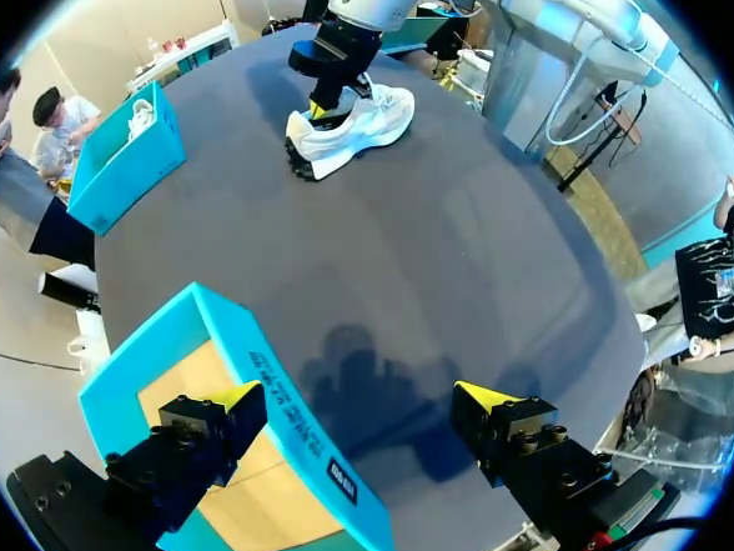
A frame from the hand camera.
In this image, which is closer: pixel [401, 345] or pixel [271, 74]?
pixel [401, 345]

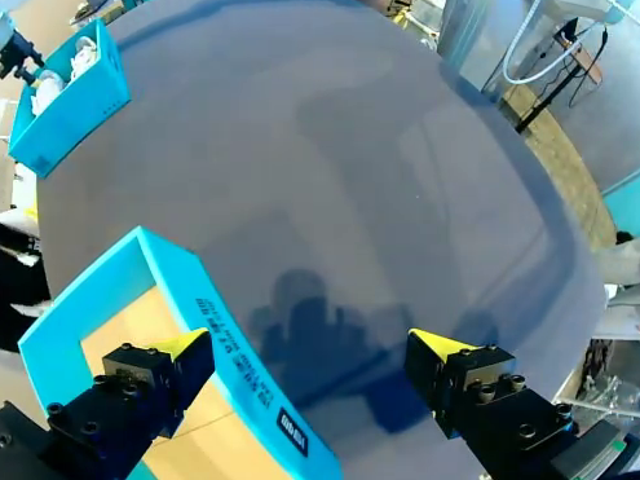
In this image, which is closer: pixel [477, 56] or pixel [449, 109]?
pixel [449, 109]

